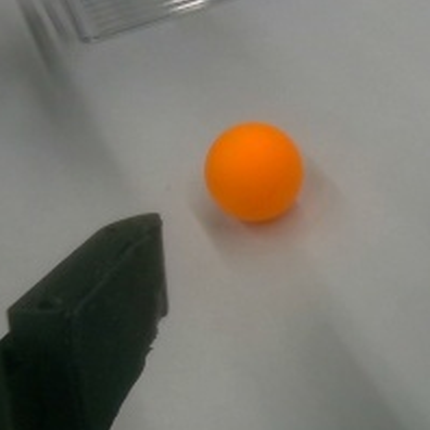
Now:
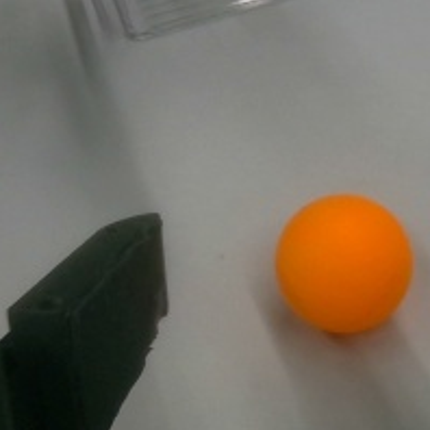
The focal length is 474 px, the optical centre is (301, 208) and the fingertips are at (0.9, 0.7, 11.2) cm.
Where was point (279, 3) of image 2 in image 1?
[207, 9]
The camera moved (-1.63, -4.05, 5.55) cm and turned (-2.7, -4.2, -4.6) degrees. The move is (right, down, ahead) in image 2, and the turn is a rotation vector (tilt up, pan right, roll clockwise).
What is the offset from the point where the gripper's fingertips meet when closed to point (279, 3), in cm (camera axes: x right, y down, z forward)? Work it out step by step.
Same point in image 1: (207, 9)
Lens distortion: small
Corrected for the turn = (207, 9) rotated by (2.7, 4.2, 4.6) degrees = (258, -21)
Shift in y = -21 − 3 = -24 px
Pixels from centre = -21 − 208 = -229 px
Depth = (focal length × move down − pixels from centre × move ahead) ÷ shift = (474 × (-4.05) − (-229) × 5.55) ÷ (-24) = (-1919.7 − (-1270.95)) ÷ (-24) = -648.75 ÷ (-24) = 27.0 cm
Right of the camera = (x − centre x) × depth ÷ focal length = (279 − 301) × 27.0 ÷ 474 = -1.3 cm
Down from the camera = (y − centre y) × depth ÷ focal length = (3 − 208) × 27.0 ÷ 474 = -11.7 cm
Offset = (right, down, depth) − fingertips = (-1.3, -11.7, 27.0) − (0.9, 0.7, 11.2) = (-2.2, -12.4, 15.8) cm
If I closed now, would that point be between the fingertips? no
